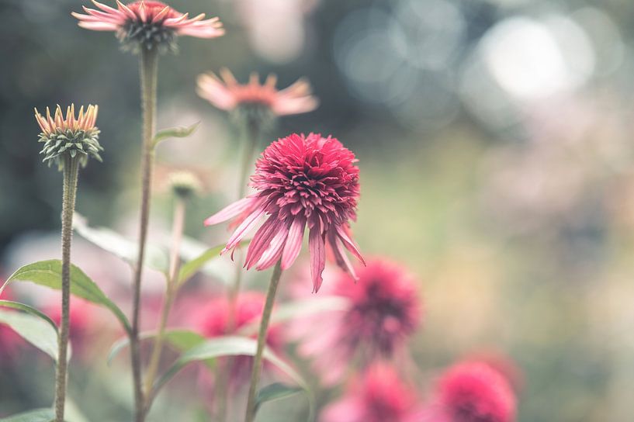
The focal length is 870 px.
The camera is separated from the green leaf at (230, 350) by 44.2cm.
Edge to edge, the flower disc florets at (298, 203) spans 7.5cm.
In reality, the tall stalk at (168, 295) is 0.5cm wide.
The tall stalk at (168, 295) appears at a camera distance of 47.3cm.
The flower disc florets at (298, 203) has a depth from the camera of 43.1cm.
